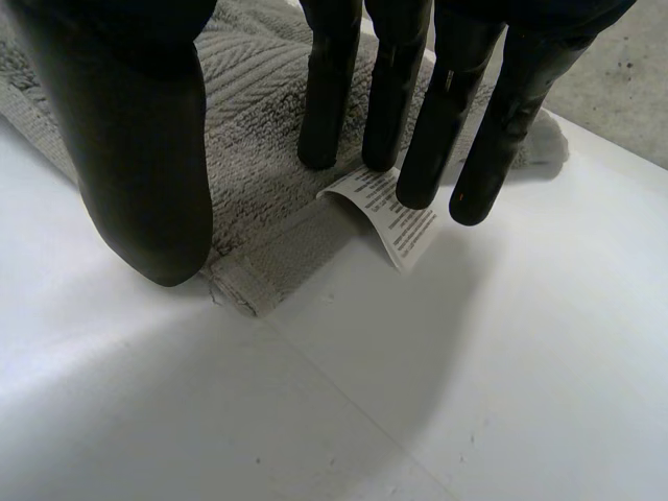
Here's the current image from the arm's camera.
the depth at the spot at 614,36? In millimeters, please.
461mm
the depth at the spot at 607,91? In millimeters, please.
481mm
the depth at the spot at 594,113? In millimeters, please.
495mm
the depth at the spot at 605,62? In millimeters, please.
473mm
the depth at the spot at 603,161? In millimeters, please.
412mm
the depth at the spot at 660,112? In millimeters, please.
458mm
